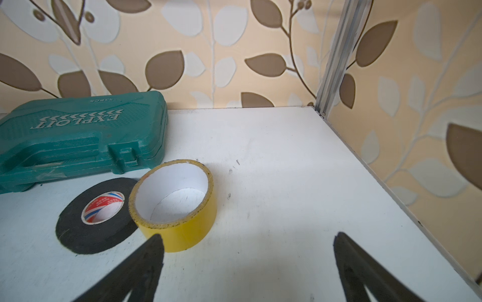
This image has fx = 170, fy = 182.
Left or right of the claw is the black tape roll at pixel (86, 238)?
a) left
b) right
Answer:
a
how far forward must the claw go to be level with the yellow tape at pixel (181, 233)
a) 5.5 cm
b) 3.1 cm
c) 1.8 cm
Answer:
a
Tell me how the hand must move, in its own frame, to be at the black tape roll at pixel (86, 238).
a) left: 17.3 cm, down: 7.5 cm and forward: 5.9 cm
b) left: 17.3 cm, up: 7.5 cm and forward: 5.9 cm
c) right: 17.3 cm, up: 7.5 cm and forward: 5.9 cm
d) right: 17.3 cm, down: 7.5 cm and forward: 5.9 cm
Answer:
a
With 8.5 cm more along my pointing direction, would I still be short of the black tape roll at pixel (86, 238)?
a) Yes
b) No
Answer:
b
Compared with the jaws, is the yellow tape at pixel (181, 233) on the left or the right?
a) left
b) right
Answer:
a
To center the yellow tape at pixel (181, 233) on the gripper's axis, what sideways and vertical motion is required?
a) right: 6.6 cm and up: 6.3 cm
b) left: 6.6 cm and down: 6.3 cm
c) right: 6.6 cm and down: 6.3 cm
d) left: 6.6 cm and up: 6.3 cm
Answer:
b
